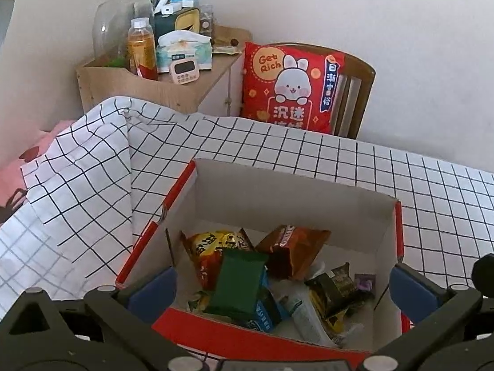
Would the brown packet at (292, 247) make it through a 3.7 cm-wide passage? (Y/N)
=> N
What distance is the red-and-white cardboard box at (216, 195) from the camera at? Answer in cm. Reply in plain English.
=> The red-and-white cardboard box at (216, 195) sits 45.3 cm from the camera.
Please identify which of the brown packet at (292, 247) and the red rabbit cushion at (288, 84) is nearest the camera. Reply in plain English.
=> Measured from the camera, the closer of the brown packet at (292, 247) and the red rabbit cushion at (288, 84) is the brown packet.
